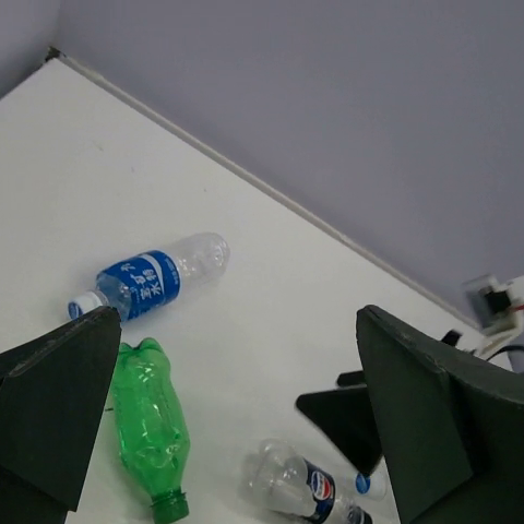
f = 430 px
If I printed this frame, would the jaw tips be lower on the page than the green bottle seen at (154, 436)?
No.

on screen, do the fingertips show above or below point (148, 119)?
In the image, the fingertips are below point (148, 119).

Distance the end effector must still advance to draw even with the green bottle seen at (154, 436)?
3.7 centimeters from the fingertips.

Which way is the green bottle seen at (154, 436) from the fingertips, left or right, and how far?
Roughly 8.1 centimeters to the left.

